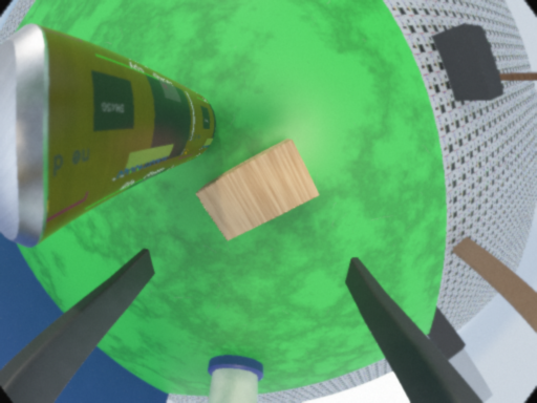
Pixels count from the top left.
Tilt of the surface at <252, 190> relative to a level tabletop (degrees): 0
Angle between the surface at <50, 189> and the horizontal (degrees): 88
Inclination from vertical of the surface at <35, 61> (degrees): 45
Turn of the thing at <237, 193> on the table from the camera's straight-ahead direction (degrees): 66
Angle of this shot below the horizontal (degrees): 71
